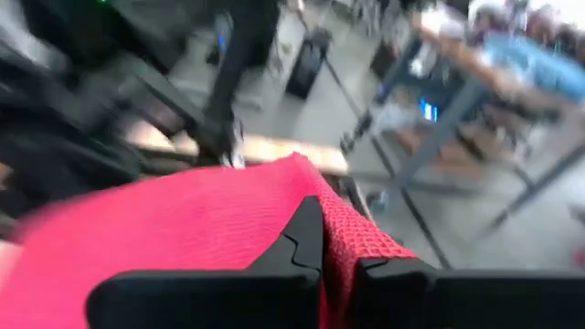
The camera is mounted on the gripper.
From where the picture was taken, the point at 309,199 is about 101 millimetres away.
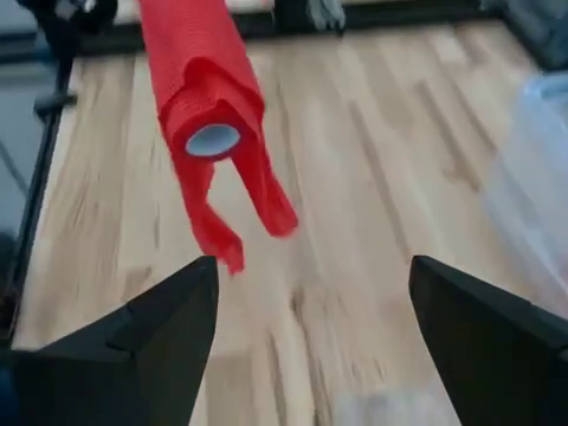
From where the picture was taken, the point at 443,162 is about 487 millimetres away.
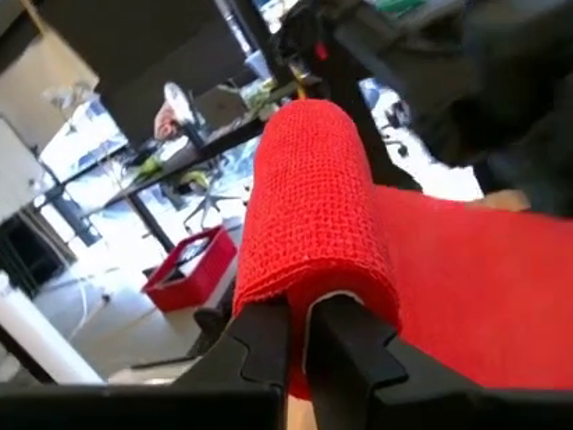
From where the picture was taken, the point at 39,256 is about 4117 millimetres away.
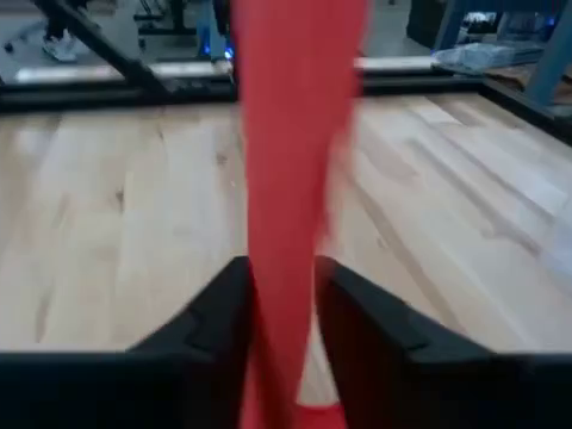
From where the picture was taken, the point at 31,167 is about 373 millimetres away.
